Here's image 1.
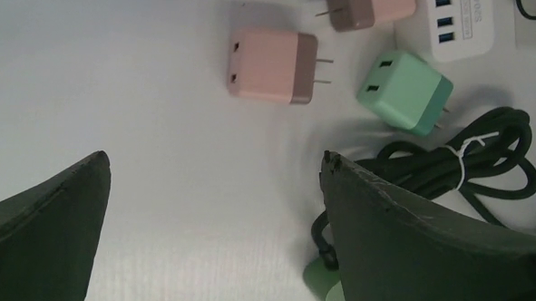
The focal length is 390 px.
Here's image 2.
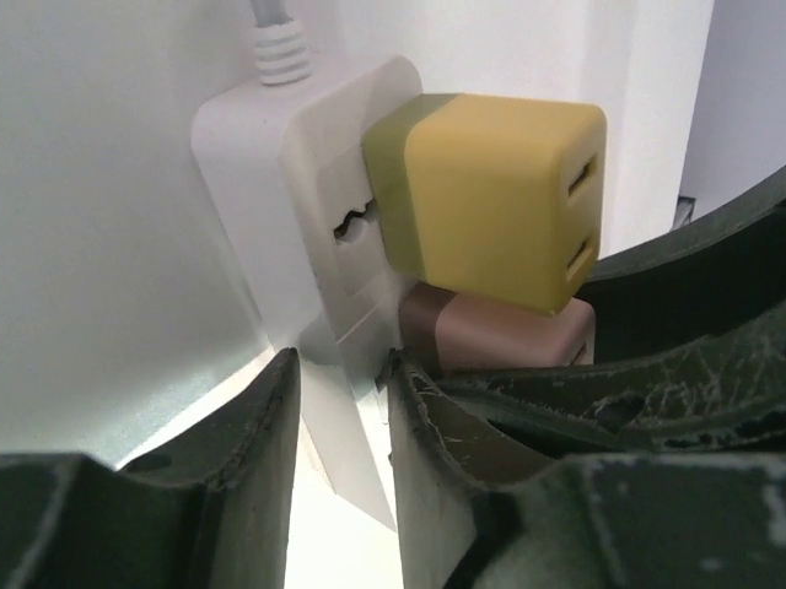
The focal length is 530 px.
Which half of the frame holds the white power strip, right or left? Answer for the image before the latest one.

right

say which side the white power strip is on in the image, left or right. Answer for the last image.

left

